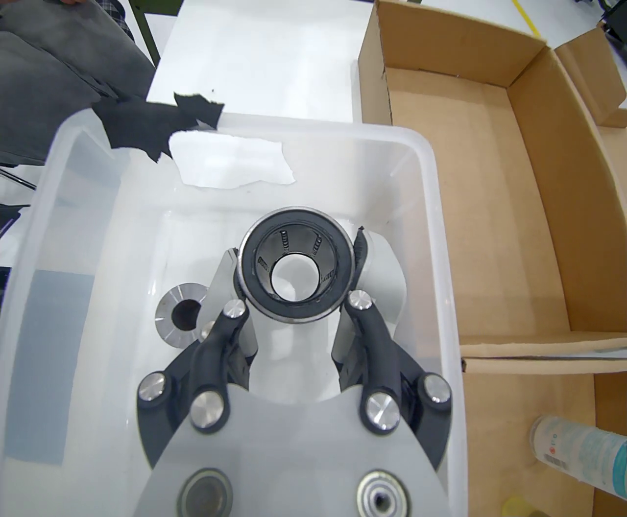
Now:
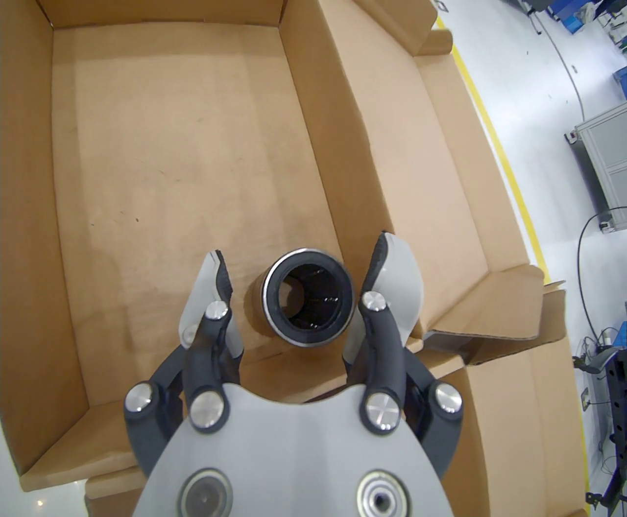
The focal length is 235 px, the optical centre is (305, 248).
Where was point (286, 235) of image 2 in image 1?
[518, 242]
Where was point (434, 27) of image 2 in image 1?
[620, 106]
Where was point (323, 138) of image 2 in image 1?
[554, 174]
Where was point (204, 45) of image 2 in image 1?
[459, 94]
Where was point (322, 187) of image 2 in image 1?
[543, 212]
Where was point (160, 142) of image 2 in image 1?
[434, 154]
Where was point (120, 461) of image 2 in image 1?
[488, 353]
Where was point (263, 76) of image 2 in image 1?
[499, 121]
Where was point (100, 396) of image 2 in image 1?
hidden
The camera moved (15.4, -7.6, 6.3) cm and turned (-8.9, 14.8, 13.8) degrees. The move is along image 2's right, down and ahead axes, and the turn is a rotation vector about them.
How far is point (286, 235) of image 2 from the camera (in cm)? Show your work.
In image 1: (518, 242)
Lens distortion: too large to triangulate
Depth ≈ 19.5 cm
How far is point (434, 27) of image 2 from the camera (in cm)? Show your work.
In image 1: (620, 106)
Lens distortion: too large to triangulate
Depth ≈ 27.0 cm
